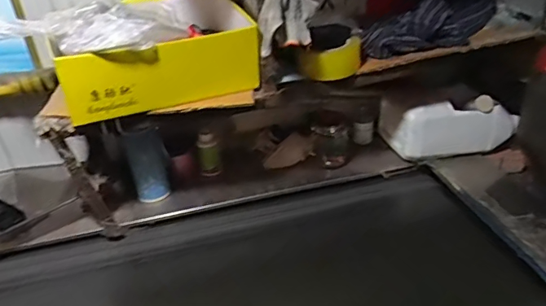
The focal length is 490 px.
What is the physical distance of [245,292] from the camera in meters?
1.128

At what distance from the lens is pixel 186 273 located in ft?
3.677

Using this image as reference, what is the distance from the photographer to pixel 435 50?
982mm

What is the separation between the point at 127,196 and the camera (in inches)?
42.89

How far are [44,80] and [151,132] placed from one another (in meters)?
0.235

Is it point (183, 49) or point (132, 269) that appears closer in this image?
point (183, 49)

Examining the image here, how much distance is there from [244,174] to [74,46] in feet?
1.604

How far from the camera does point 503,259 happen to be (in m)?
0.893

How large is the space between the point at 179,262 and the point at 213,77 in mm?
470

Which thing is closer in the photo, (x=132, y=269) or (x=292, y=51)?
(x=292, y=51)

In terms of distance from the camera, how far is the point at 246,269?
3.674 feet

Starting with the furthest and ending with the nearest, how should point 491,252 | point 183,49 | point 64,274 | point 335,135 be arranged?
point 335,135, point 64,274, point 491,252, point 183,49

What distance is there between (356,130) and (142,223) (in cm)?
56.8

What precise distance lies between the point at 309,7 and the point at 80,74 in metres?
0.371

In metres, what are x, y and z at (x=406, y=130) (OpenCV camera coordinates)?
(0.311, -0.052, 1.155)

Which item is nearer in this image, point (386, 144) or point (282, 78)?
point (282, 78)

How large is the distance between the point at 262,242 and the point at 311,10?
1.778 ft

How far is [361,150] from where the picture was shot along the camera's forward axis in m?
1.248

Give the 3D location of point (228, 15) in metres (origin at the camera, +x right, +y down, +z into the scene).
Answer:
(-0.095, -0.293, 1.056)

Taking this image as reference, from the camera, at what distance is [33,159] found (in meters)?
1.143

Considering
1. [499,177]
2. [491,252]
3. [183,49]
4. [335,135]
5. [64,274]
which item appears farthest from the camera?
[499,177]

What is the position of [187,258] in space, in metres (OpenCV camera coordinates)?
(-0.192, 0.239, 1.119)

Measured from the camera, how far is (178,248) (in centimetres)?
109.5
